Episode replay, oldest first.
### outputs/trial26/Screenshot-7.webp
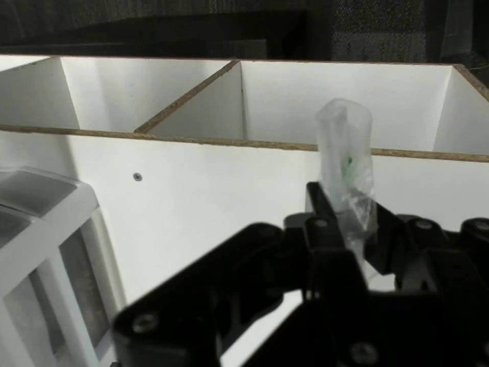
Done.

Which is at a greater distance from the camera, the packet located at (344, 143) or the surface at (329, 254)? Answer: The packet located at (344, 143)
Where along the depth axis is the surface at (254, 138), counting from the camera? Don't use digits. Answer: Five hundred ninety-nine millimetres
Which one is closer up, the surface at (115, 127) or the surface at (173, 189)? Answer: The surface at (173, 189)
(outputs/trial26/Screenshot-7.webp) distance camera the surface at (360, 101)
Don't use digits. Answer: Five hundred thirty-six millimetres
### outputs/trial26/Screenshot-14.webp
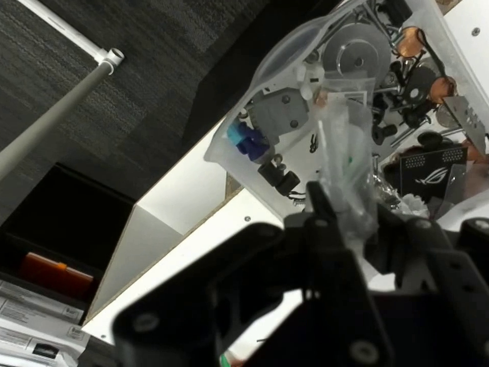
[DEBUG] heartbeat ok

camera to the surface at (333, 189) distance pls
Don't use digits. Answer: One hundred fifty-five millimetres
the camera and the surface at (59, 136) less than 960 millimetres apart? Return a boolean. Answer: False
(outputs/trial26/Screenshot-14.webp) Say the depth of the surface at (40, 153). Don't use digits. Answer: One thousand three hundred ten millimetres
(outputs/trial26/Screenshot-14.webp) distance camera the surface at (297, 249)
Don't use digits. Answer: One hundred twenty millimetres
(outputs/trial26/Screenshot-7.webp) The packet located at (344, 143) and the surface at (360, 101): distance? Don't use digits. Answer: Four hundred twelve millimetres
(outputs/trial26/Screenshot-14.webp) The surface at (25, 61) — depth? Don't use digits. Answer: One thousand one hundred sixty millimetres
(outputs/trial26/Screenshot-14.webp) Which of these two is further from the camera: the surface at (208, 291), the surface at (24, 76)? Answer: The surface at (24, 76)
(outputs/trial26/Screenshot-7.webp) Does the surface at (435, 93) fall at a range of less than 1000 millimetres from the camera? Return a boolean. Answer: True
